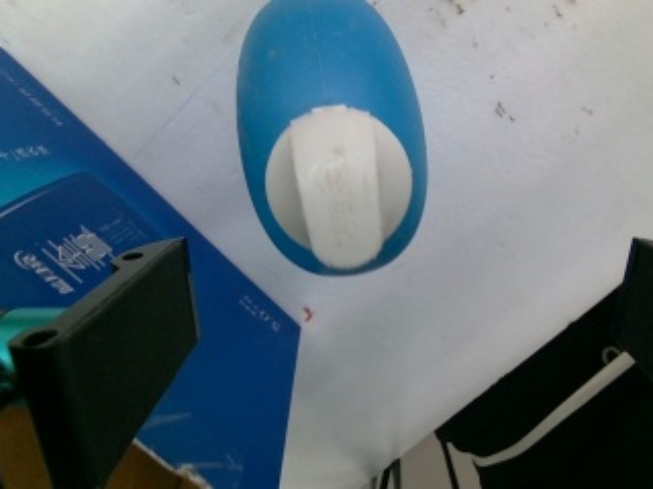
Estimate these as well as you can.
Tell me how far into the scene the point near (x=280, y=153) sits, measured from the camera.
9.8 centimetres
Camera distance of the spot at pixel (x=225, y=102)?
27.5 centimetres
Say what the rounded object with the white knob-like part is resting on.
It is resting on a white surface.
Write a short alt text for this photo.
Blue and white oval object between black gripper jaws
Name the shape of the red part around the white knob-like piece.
That part is blue, not red; it's an oval.
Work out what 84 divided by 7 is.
84 divided by 7 is 12.
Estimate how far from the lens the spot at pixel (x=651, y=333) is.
8.4 centimetres
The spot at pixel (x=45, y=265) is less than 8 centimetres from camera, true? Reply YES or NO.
NO
